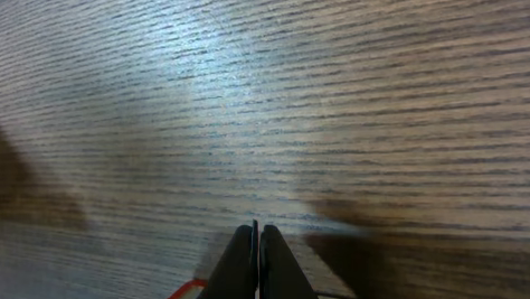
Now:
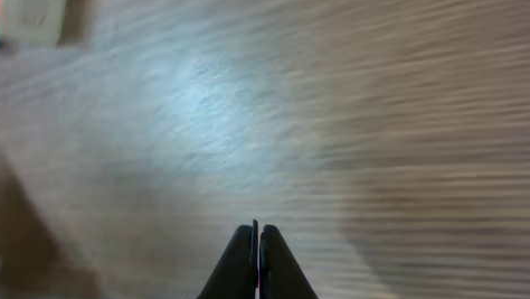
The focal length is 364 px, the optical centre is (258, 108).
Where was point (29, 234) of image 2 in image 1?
[2, 160]
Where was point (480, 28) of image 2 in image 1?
out of view
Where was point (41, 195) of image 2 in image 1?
[12, 116]
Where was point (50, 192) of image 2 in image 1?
[21, 112]
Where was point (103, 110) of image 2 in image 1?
[73, 12]
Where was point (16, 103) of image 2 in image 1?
out of view
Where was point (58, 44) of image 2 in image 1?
out of view
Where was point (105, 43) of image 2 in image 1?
out of view
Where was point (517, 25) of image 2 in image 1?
out of view
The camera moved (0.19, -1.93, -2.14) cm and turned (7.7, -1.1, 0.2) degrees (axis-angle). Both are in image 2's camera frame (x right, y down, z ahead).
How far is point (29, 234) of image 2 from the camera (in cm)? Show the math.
Same point in image 1: (2, 160)
Lens distortion: small
With the camera's turn undone = (2, 160) rotated by (-7.7, 1.1, -0.2) degrees = (5, 211)
Parallax in x = 5 − 29 = -24 px
Pixels from centre = 5 − 258 = -253 px
Depth = (focal length × move right − pixels from centre × move ahead) ÷ parallax = (364 × 0.19 − (-253) × (-2.14)) ÷ (-24) = (69.16 − 541.42) ÷ (-24) = -472.26 ÷ (-24) = 19.7 cm
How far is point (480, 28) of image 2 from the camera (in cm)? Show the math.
Same point in image 1: out of view, so can't triangulate
Estimated depth ≈ 9.9 cm
